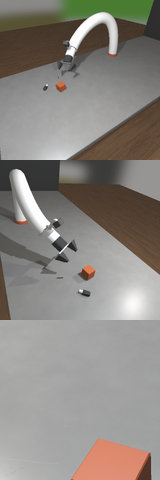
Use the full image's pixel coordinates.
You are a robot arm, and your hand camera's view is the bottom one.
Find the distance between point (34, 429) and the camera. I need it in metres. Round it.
0.34 metres
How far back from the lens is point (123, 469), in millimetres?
225 millimetres
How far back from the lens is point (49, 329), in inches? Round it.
20 inches
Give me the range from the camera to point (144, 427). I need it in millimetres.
313 millimetres
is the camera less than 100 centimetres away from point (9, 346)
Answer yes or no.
yes
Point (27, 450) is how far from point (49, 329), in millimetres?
234 millimetres
